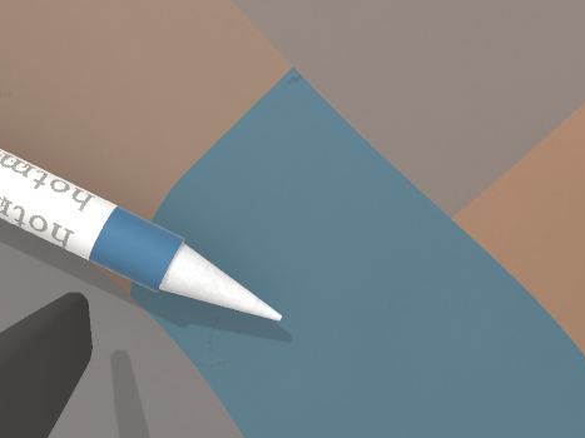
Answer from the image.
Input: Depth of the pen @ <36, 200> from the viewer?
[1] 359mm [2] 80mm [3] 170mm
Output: 3
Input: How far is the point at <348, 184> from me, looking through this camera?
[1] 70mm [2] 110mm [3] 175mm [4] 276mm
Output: 3
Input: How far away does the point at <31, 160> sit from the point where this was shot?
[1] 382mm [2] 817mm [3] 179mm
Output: 3
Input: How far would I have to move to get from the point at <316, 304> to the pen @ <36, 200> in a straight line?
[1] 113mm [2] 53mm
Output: 2
